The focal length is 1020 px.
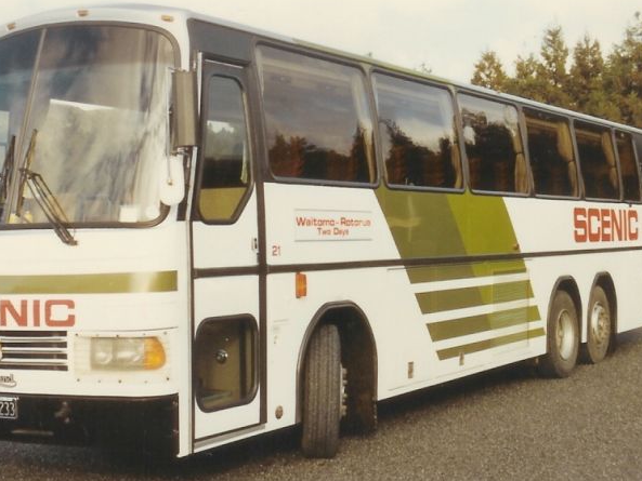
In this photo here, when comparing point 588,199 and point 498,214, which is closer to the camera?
point 498,214

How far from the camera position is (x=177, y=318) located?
6053 millimetres

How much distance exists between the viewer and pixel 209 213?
21.1 feet

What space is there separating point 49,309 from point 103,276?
40 cm

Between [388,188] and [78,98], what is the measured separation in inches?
115

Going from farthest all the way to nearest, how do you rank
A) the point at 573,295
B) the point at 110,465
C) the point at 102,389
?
the point at 573,295 → the point at 110,465 → the point at 102,389

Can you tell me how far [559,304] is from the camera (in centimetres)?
1185

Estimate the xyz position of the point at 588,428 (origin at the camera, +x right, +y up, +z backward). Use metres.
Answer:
(2.21, -1.56, -8.52)

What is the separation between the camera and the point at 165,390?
234 inches

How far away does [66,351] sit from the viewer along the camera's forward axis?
6.02 m

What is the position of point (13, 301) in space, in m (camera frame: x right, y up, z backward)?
(-1.87, -0.37, -6.15)

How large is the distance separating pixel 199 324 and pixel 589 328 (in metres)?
7.58

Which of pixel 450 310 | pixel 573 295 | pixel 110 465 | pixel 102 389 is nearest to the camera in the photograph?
pixel 102 389

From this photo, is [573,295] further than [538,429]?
Yes

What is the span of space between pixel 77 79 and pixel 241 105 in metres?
1.14

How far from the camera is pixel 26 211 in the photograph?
20.7 ft

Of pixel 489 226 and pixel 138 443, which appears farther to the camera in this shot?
pixel 489 226

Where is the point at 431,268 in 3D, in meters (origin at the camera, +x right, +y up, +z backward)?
(0.96, -0.25, -8.94)

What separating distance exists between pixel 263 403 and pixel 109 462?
1.49m

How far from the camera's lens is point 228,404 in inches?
256

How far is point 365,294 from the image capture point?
7.99 m

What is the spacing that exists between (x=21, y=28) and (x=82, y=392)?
2506mm

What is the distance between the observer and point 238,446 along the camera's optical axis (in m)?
8.06
